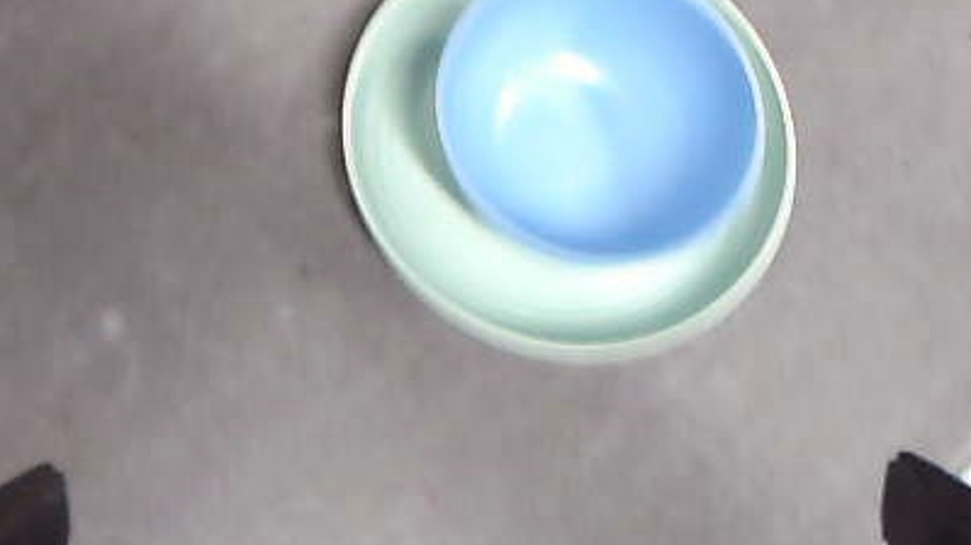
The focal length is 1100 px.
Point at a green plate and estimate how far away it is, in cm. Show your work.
Pixel: (536, 302)
Opposite edges: (344, 143), (794, 143)
Apparent size = 794 - 344 = 450 px
Real size ≈ 20.7 cm
Distance from the camera = focal length * real size / apparent size = 1100 * 20.7 / 450 = 50.6 cm
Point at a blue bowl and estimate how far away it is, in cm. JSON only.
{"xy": [599, 120], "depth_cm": 50.4}
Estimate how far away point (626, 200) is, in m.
0.49
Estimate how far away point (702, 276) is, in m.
0.49
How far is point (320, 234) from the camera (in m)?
0.47
